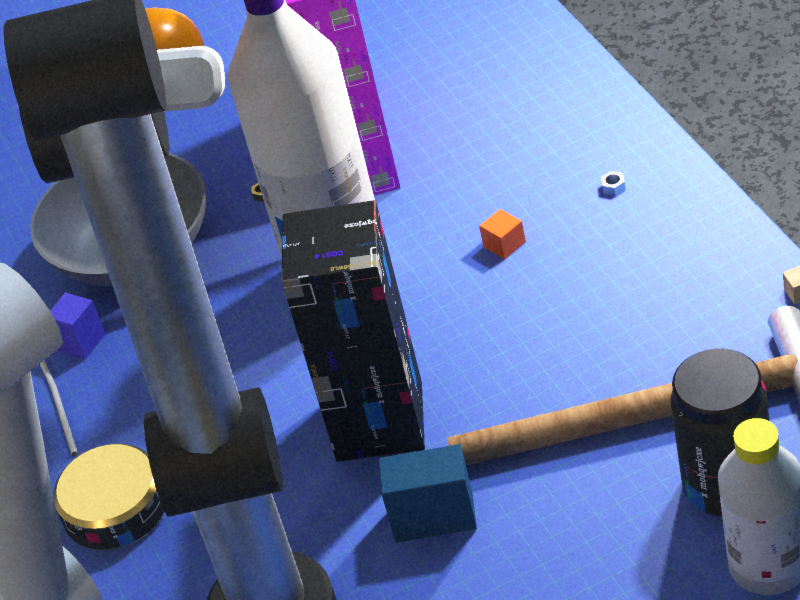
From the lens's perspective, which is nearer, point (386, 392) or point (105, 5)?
point (105, 5)

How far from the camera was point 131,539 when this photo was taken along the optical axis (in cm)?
172.3

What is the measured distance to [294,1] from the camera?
1.807 meters

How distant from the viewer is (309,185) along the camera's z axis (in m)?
1.768

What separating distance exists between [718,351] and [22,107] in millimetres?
565

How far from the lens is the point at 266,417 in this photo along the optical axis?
1.515 meters

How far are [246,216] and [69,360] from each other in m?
0.210

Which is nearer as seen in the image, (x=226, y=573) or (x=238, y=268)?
(x=226, y=573)

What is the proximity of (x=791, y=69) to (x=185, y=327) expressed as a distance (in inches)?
75.99

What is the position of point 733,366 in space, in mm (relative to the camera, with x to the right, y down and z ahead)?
(238, 47, 1590)

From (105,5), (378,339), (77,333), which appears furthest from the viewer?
(77,333)

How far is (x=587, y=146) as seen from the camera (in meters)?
1.960

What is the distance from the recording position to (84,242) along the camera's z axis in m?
1.978

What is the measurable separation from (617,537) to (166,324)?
16.74 inches

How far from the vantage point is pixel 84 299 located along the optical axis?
6.146ft

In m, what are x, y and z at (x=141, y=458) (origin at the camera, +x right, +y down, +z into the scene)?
(-0.202, 0.124, 1.745)

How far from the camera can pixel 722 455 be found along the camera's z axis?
159.1cm
